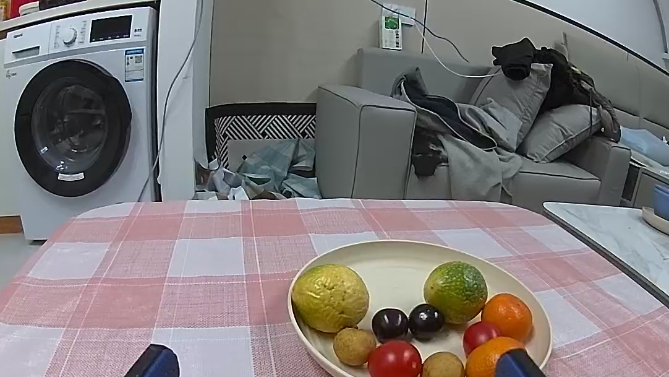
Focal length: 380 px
The washing machine at (x=81, y=123) is the target; the vertical direction the green citrus at (x=455, y=284) needs to travel in the image is up.
In this shot, the vertical image direction of the washing machine at (x=81, y=123) with respect to the cream plate at (x=396, y=256) is up.
In this picture, the washing machine at (x=81, y=123) is positioned, with respect to the green citrus at (x=455, y=284), to the left.
The yellow citrus at (x=329, y=298) reaches the washing machine at (x=81, y=123) after moving, by the camera's directions, 0.967 meters left, 0.475 meters up and 0.933 meters forward.
toward the washing machine at (x=81, y=123), the camera-relative depth direction for the cream plate at (x=396, y=256): farther
The washing machine at (x=81, y=123), compared to the cream plate at (x=396, y=256), appears on the left side in the image.
Relative to the green citrus at (x=455, y=284), the washing machine at (x=81, y=123) in camera depth is farther.
